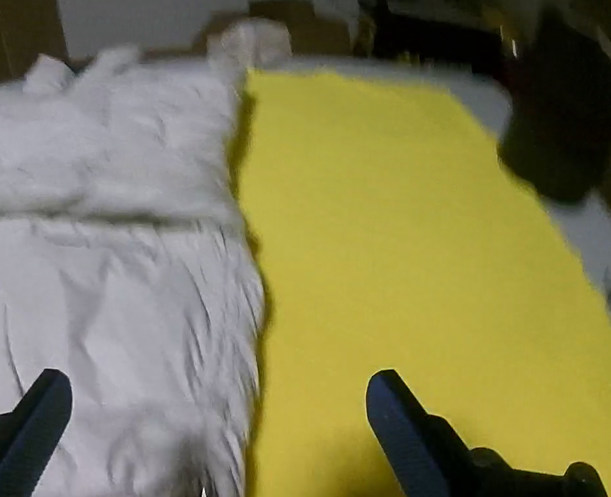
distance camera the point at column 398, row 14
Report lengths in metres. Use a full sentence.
The point at column 398, row 14 has a depth from the camera of 1.382 m.
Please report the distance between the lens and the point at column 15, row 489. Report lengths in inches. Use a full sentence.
The point at column 15, row 489 sits 2.3 in from the camera.
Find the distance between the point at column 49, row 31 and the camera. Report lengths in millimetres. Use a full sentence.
The point at column 49, row 31 appears at a camera distance of 1428 mm.
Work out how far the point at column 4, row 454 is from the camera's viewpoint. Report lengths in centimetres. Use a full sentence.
The point at column 4, row 454 has a depth from the camera of 5.7 cm.
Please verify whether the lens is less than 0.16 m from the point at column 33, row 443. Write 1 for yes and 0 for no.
1
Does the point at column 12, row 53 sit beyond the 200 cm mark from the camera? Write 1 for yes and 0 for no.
0
